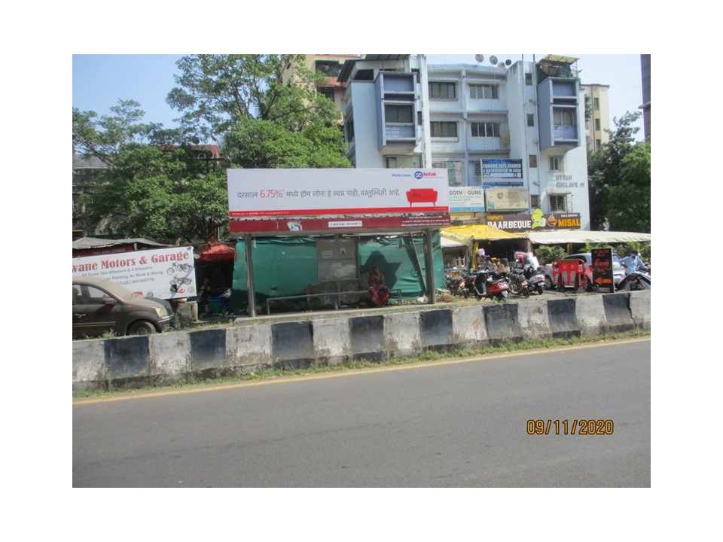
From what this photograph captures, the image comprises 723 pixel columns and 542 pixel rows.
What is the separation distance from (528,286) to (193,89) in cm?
1762

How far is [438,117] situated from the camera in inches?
1267

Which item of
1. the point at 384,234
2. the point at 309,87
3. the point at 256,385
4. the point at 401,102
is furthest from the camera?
the point at 401,102

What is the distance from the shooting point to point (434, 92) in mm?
32438

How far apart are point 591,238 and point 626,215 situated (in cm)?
703

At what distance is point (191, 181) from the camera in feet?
64.5

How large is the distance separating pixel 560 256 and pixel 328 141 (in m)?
14.2

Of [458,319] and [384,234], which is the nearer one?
[458,319]

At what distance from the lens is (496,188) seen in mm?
30859

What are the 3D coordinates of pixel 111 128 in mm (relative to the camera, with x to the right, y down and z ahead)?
(-10902, -6213, 20422)

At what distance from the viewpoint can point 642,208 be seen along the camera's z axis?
29.4 metres

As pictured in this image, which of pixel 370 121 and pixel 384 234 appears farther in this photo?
pixel 370 121

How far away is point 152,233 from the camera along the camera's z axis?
62.6 feet

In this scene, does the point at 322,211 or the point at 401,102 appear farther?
the point at 401,102

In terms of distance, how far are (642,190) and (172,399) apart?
104 ft

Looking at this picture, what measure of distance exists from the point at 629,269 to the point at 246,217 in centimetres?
1338

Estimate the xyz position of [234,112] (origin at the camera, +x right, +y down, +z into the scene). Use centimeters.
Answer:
(-618, -773, 2286)

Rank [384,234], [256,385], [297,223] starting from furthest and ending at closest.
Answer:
[384,234]
[297,223]
[256,385]

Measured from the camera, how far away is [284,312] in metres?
14.0

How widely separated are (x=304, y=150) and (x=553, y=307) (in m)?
15.3

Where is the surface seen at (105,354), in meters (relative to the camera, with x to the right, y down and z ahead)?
(-3.61, 1.17, 6.60)

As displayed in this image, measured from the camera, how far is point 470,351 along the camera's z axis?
7766mm

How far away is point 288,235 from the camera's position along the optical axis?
14031mm
